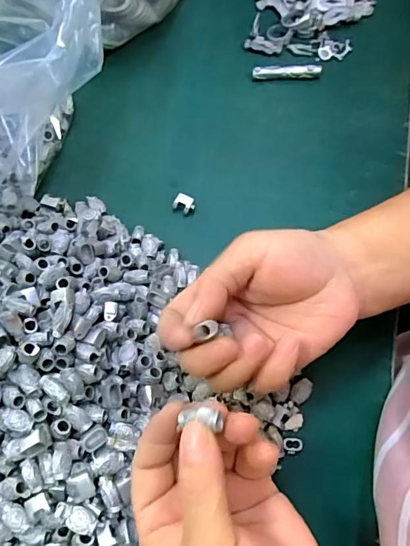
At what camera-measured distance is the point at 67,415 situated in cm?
25.6

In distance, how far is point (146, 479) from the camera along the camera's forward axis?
0.693 ft

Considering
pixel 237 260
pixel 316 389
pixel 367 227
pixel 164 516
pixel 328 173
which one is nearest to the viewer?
pixel 164 516

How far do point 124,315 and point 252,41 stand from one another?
302 millimetres

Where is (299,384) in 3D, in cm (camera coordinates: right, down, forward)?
(6.5, 7.9, 31.4)

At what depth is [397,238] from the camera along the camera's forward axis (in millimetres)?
273

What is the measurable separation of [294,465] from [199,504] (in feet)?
0.435

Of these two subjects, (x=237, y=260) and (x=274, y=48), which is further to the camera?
(x=274, y=48)

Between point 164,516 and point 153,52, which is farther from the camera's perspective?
point 153,52

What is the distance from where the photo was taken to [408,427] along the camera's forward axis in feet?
0.853

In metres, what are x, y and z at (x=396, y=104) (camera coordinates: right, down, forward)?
(0.167, -0.146, 0.424)

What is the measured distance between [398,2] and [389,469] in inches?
17.40

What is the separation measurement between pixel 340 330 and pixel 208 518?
0.417 ft

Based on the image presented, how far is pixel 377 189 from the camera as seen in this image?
389 millimetres

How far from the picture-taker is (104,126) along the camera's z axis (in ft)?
1.389

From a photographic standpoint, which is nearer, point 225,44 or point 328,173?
point 328,173

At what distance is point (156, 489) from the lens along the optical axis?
0.210 metres

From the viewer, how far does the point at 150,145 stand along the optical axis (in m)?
0.414

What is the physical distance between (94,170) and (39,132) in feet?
0.176

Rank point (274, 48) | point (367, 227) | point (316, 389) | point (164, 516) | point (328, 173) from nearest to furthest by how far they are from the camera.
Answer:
point (164, 516), point (367, 227), point (316, 389), point (328, 173), point (274, 48)

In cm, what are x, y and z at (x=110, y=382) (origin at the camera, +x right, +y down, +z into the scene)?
(-5.9, 6.8, 26.9)

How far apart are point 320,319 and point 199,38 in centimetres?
33.7

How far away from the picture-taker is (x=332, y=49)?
1.459 feet
